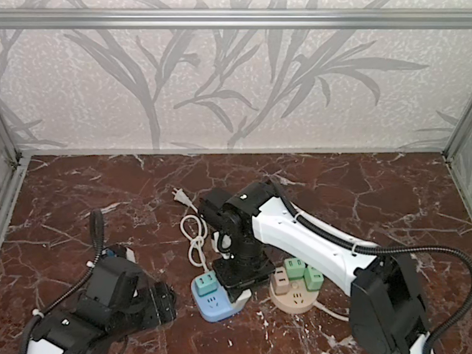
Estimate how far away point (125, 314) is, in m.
0.69
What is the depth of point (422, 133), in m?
1.25
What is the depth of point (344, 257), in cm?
58.3
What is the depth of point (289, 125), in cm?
122.9
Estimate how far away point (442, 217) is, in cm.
111.2
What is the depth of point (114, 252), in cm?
76.3
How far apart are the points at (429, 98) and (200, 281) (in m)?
0.75
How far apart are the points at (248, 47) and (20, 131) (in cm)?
63.8
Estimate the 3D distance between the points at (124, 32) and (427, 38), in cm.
67.9
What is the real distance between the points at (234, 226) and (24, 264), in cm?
56.9
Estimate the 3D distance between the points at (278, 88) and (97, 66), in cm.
43.8
